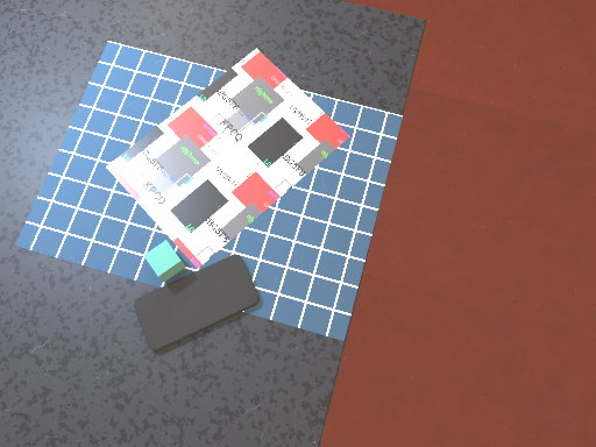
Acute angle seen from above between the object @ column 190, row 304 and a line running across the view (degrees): 25
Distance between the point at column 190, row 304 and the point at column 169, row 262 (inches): 2.5
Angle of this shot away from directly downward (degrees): 18
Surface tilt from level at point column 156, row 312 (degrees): 0
